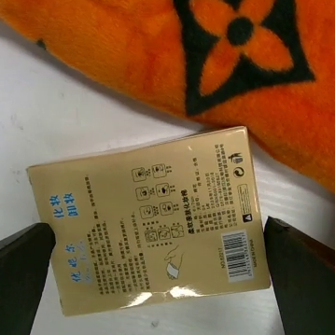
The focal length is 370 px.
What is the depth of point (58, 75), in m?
0.17
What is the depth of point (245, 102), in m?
0.14
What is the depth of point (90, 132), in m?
0.17
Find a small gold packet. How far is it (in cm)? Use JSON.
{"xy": [150, 220], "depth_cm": 14.3}
